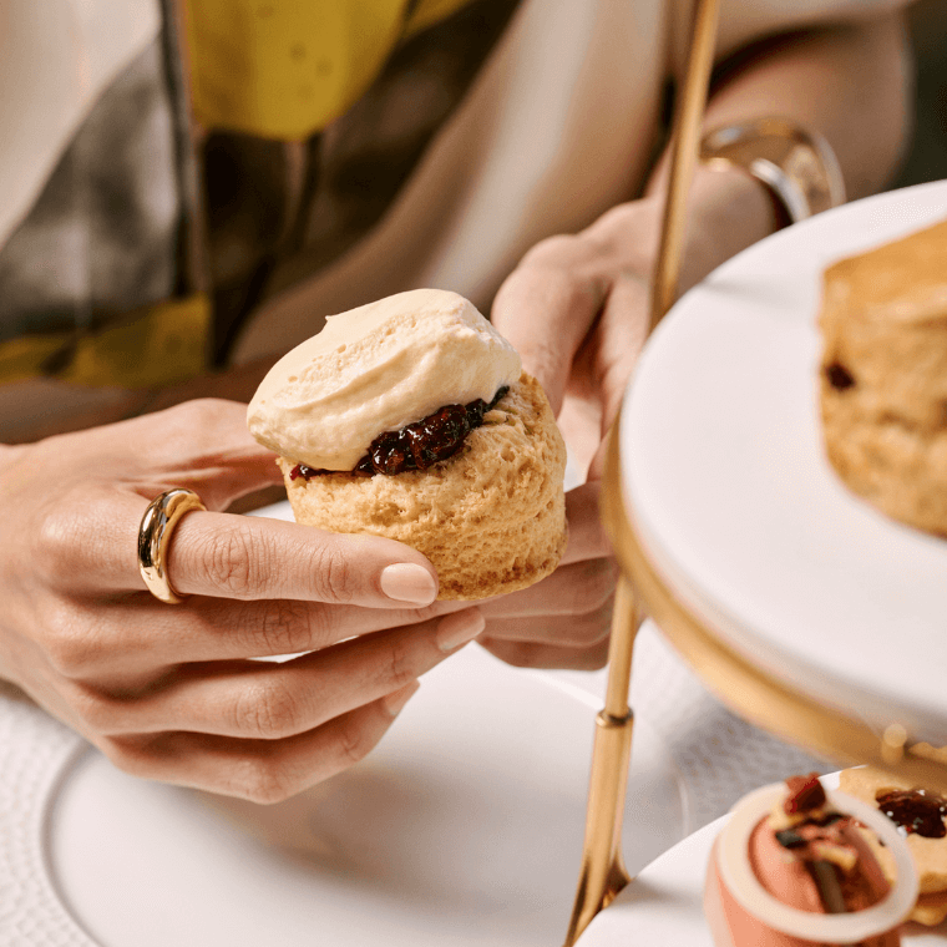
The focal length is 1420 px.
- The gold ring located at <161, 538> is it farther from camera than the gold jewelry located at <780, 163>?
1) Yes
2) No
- 2
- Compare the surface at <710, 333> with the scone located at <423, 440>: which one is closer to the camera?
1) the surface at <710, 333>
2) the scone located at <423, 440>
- 1
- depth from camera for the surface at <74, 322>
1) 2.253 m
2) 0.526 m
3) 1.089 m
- 2
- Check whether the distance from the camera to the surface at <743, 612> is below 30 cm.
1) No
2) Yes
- 2
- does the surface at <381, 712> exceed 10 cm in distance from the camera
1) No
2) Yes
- 2
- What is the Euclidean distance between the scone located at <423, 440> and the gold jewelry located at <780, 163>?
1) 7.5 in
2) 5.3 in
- 1
